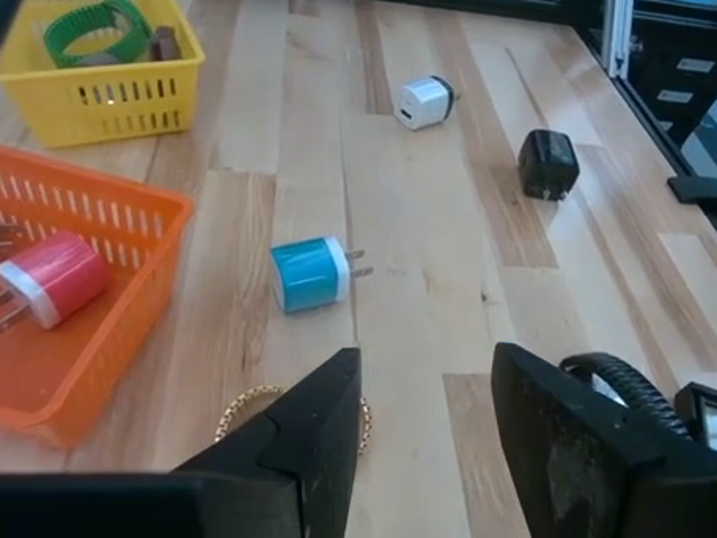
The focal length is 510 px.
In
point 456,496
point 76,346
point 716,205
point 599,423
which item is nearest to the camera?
point 599,423

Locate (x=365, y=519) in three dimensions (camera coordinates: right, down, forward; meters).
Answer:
(0.003, 0.103, 0.206)

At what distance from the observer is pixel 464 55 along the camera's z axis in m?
0.487

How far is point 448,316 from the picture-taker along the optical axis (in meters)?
0.280

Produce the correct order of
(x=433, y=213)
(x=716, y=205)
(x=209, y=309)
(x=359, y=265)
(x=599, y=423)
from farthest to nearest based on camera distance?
(x=716, y=205), (x=433, y=213), (x=359, y=265), (x=209, y=309), (x=599, y=423)

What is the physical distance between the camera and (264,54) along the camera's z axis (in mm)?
437

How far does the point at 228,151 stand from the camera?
0.348 meters

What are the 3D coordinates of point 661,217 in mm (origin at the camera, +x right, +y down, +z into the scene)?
(223, -38, 363)

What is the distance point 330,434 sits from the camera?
71 millimetres

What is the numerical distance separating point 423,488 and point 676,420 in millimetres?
113

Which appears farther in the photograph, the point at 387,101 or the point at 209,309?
the point at 387,101

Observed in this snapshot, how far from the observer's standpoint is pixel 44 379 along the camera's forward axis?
22.7 cm

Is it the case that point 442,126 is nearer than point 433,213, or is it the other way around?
point 433,213

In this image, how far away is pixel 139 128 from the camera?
338mm

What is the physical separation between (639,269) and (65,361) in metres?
0.331

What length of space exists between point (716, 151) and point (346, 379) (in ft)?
8.252

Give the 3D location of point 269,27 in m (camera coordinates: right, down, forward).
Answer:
(-0.080, -0.220, 0.470)

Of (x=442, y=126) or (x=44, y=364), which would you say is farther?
(x=442, y=126)

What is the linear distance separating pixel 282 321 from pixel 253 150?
0.143 m

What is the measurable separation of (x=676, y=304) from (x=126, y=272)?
32.2 centimetres

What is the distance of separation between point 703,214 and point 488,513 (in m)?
0.301

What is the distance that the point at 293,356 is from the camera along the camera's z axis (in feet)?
0.826

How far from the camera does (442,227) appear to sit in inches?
12.86
